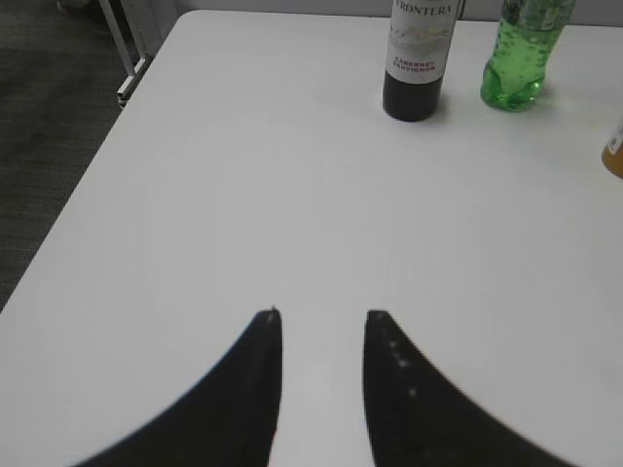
- Advance the TCP 100mm along its approach direction: would it remain short of the wine bottle @ 422,23?
= Yes
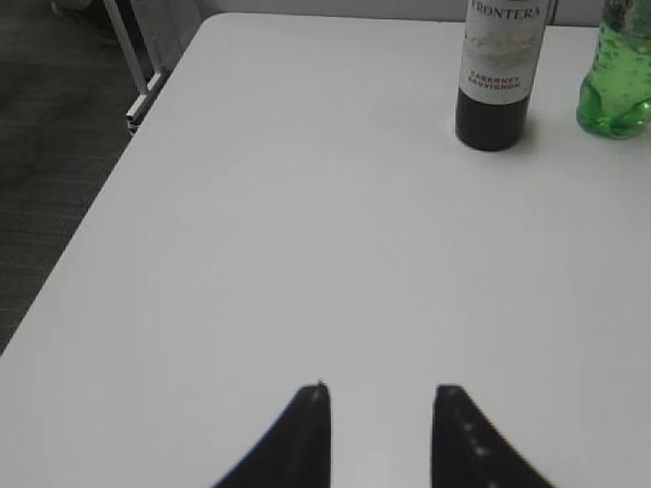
- Advance the TCP 960mm along its approach direction: would it remain short of the green bottle @ 639,33?
= No
